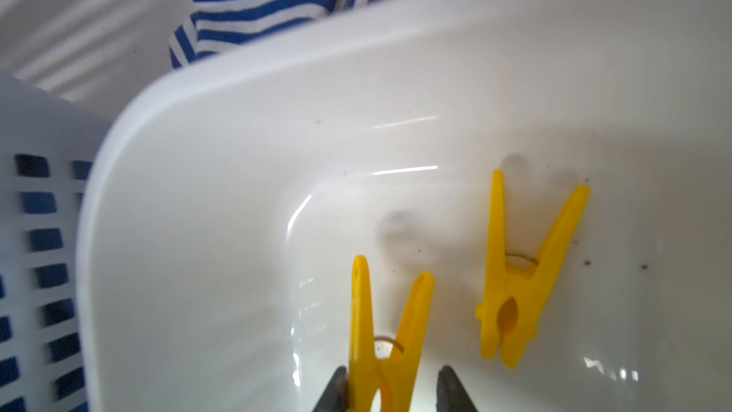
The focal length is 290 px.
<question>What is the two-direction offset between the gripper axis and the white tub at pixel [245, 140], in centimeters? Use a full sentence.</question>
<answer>Aligning the claw with the white tub at pixel [245, 140] in the tool frame takes 4.0 centimeters to the left and 7.0 centimeters up.</answer>
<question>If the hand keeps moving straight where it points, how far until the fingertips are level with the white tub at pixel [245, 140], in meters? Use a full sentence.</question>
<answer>Depth-wise, along the approach, the white tub at pixel [245, 140] lies in front of the fingers by 0.015 meters.</answer>
